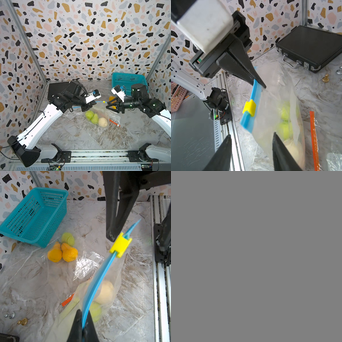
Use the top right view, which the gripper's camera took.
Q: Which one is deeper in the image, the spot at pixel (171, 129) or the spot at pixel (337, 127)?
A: spot at pixel (171, 129)
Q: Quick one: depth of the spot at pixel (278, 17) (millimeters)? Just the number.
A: 670
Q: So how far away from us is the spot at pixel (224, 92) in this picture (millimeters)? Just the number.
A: 634
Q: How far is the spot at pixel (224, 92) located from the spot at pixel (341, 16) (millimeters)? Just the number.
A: 773
